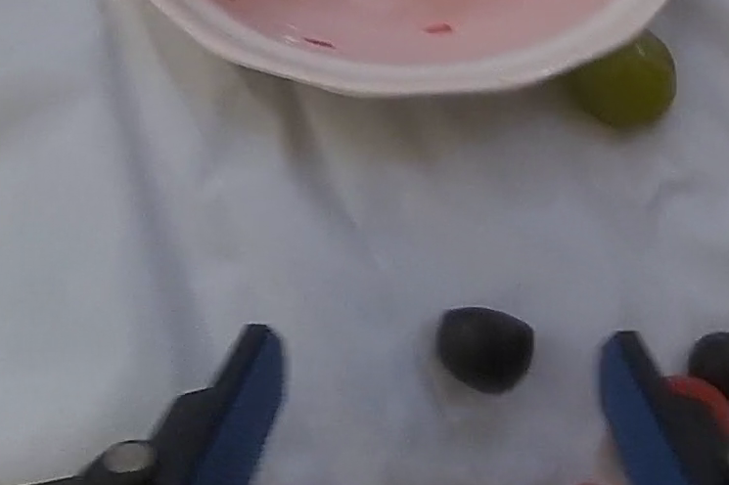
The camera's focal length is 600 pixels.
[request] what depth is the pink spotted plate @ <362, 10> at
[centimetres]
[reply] Around 18.1 centimeters.
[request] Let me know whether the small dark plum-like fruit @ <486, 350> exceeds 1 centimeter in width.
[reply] yes
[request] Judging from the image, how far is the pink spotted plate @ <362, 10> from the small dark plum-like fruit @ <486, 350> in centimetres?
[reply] Close to 10.9 centimeters.
